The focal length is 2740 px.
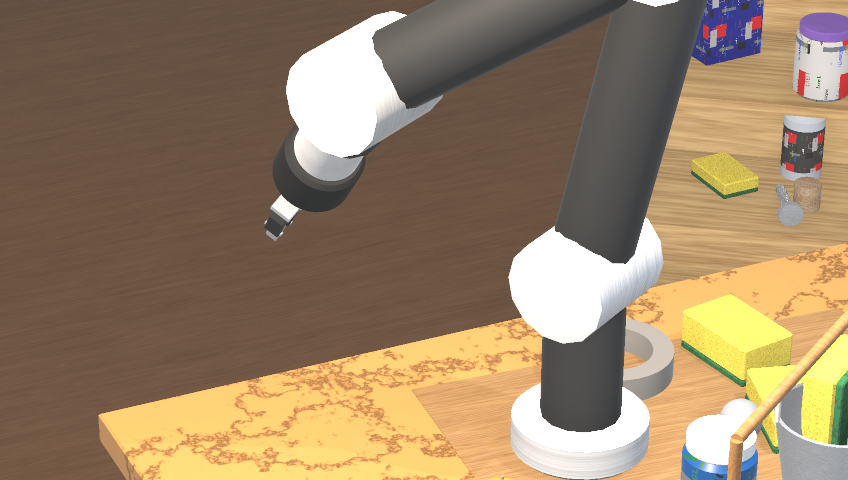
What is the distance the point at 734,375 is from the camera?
245.9 cm

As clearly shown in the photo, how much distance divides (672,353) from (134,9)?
3.118m

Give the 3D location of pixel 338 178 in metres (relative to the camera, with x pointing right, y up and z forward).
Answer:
(-0.073, 0.052, 2.325)

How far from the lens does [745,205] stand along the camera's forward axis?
420.0 centimetres

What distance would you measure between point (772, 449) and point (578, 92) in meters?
2.779

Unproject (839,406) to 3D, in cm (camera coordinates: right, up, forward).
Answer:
(29.1, -11.6, 191.6)

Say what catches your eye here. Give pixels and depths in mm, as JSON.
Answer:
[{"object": "jar", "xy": [714, 449], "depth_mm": 2158}]

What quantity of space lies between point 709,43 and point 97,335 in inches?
41.59

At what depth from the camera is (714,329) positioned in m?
2.467

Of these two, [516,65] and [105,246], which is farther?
[516,65]

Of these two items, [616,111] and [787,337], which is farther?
[787,337]

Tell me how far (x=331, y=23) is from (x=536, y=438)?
3.123 meters

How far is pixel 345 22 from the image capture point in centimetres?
537.3

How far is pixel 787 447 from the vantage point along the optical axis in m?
1.888

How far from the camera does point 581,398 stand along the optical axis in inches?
90.69

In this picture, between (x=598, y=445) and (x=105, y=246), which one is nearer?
(x=598, y=445)

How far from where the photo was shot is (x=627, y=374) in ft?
7.954

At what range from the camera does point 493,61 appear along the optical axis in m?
2.159
